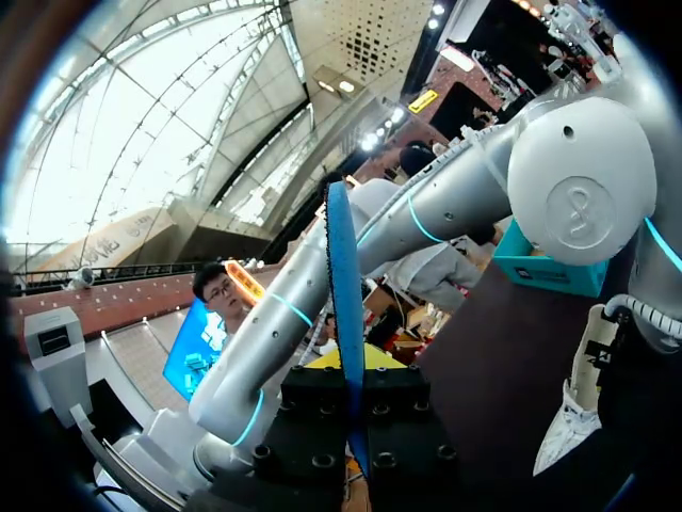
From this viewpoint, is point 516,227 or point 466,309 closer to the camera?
point 516,227

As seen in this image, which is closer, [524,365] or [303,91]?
[524,365]

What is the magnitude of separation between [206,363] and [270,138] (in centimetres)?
575.8

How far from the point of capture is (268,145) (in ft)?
16.67

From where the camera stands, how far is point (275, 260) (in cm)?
713.6

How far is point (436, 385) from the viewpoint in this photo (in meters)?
0.64

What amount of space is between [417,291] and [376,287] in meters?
1.43

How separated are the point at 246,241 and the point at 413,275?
622.4 cm

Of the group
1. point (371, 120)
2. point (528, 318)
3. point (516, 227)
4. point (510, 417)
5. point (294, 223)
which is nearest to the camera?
point (510, 417)

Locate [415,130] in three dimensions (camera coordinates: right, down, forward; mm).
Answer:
(1603, -3616, 5262)

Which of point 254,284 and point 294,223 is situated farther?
point 294,223

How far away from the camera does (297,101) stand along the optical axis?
4918 millimetres

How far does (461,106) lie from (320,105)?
3952mm

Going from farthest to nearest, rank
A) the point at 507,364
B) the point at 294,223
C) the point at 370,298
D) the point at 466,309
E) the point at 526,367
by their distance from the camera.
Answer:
1. the point at 294,223
2. the point at 370,298
3. the point at 466,309
4. the point at 507,364
5. the point at 526,367

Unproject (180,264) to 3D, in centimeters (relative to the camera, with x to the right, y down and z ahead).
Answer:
(-416.2, 3.8, 411.2)

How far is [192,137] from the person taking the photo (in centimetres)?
313.2

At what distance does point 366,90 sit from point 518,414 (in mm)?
6967

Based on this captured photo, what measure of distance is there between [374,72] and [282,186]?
437.5cm

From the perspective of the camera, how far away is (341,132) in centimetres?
573.1

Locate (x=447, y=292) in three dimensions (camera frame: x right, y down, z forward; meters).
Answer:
(0.548, 0.184, 1.278)

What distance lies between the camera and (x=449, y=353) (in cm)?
71.2

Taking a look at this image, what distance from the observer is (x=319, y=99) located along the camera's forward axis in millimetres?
5244

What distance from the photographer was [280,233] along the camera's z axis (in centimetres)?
710.8
